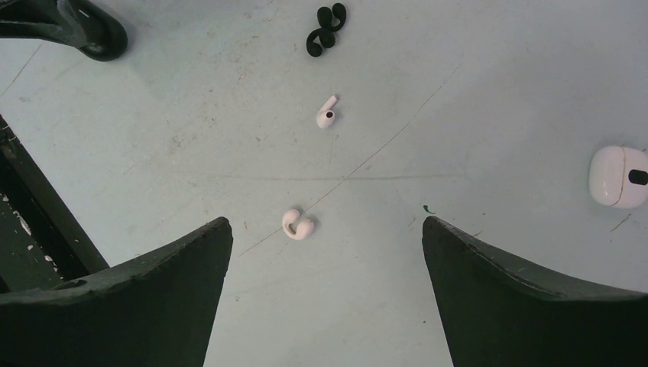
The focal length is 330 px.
Query: Estimate the camera's range to point (371, 317). (in centimeters)
Result: 28.4
Query: Depth-wise, which is further back, point (432, 111) or point (181, 268)?
Result: point (432, 111)
Query: What distance is point (107, 97) from the camera at? (in centimeters)
Result: 28.7
Query: Say the depth of point (56, 215). (in centimeters)
Result: 28.2
Query: Checking: how far is point (525, 257) from my camera right now? (in centimeters)
Result: 29.3
Query: Point (107, 97) from point (371, 317), distance? (in centimeters)
Result: 30.2
Query: What's the camera depth reading for point (481, 167)? (in centimeters)
Result: 29.6
